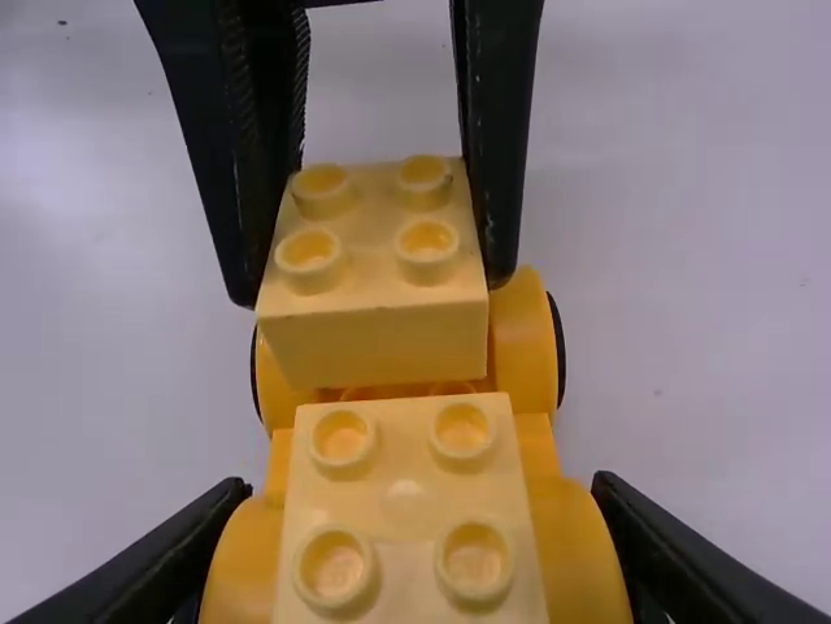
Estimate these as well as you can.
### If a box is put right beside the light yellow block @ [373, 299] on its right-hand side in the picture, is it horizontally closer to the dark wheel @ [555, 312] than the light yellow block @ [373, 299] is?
yes

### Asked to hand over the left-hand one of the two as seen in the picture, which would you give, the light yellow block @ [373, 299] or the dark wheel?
the light yellow block

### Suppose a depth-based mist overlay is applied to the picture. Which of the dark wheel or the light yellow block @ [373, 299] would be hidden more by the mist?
the dark wheel

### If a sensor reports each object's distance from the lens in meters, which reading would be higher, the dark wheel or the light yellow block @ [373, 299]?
the dark wheel

